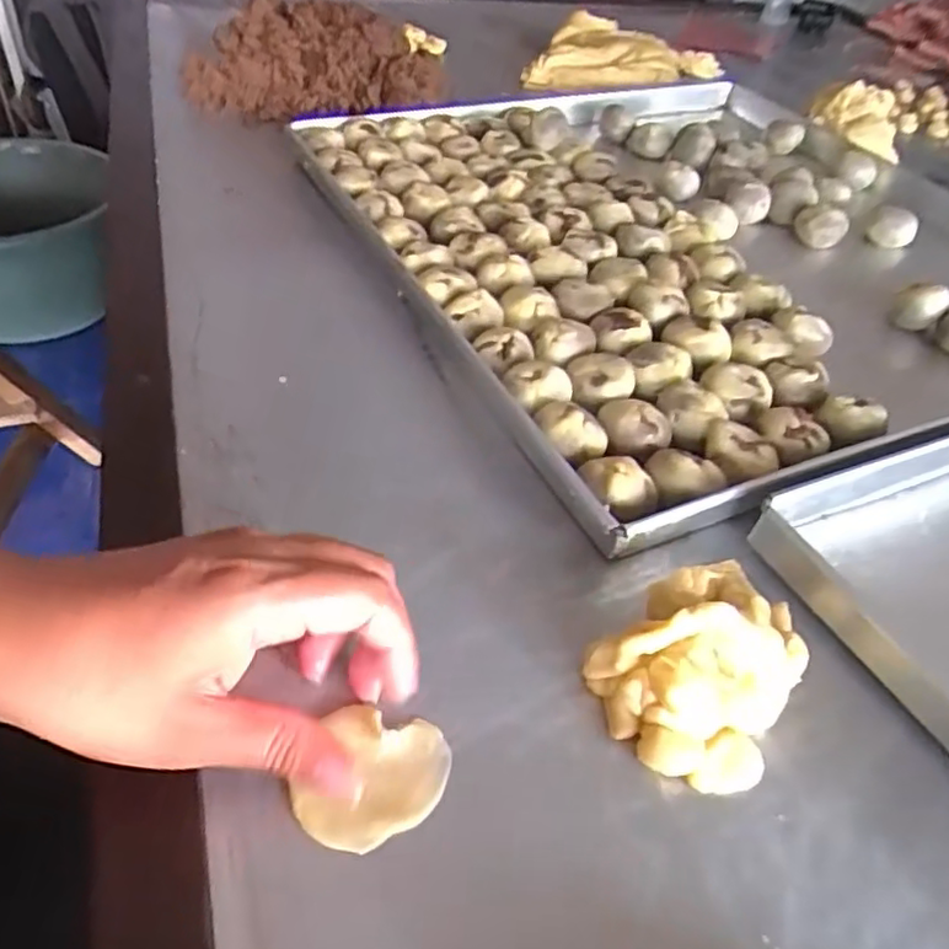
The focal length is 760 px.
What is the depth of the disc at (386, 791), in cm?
27.8
